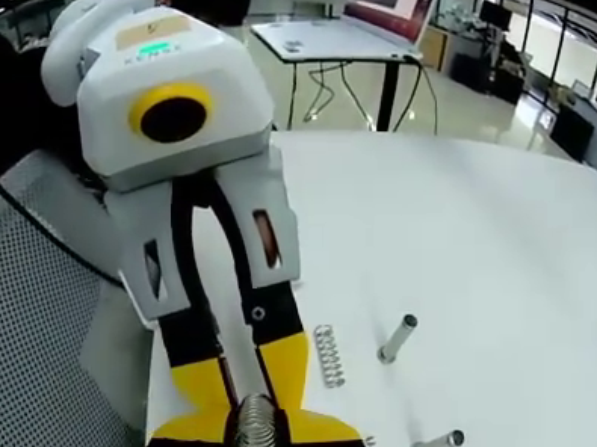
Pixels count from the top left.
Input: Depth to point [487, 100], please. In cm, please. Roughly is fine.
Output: around 367 cm
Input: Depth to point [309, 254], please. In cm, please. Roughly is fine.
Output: around 33 cm
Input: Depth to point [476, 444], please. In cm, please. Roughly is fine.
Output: around 19 cm
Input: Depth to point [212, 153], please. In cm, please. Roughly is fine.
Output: around 12 cm
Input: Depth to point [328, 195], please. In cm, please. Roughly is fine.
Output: around 41 cm
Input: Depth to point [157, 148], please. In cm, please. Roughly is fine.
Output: around 11 cm
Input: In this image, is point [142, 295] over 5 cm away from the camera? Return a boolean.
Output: true
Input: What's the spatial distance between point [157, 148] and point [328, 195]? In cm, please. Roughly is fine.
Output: around 32 cm
